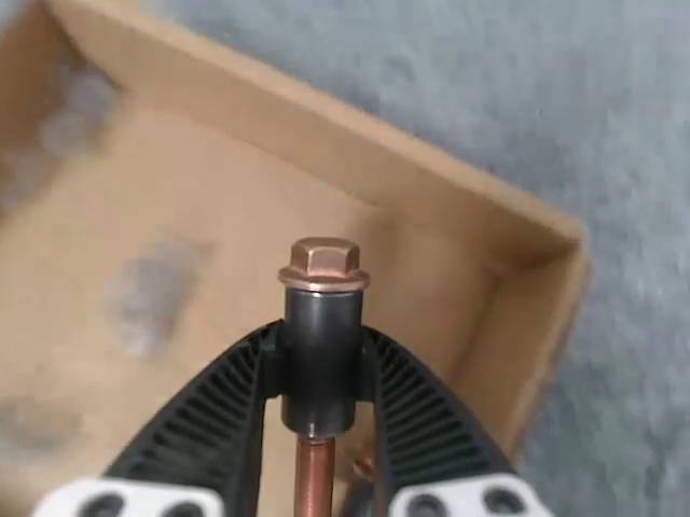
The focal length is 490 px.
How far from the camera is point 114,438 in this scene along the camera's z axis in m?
0.17

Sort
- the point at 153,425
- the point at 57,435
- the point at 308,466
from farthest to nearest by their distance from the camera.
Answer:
the point at 57,435
the point at 308,466
the point at 153,425

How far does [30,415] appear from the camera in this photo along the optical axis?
16.8 centimetres

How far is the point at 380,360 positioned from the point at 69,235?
132mm

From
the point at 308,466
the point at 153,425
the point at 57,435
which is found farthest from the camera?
the point at 57,435

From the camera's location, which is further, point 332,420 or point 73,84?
point 73,84

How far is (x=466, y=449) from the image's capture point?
0.286ft

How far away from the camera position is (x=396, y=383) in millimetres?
104

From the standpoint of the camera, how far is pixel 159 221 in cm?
18.2

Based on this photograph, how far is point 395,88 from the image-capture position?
19.2 centimetres

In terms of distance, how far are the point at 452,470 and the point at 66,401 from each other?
14.2 cm

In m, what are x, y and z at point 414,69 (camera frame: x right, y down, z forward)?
(0.029, -0.074, 0.195)

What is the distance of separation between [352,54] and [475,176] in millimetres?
83

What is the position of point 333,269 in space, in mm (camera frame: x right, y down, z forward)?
(-2, 3, 113)

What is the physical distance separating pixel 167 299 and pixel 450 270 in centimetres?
10.4

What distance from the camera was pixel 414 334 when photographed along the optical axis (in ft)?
0.58

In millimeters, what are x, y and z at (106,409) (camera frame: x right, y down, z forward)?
(-81, 53, 169)

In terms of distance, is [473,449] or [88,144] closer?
[473,449]

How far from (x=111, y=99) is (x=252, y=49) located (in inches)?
2.29

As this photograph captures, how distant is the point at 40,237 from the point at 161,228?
0.04 m

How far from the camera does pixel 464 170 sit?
5.68 inches

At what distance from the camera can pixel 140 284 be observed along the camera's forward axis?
0.581 ft
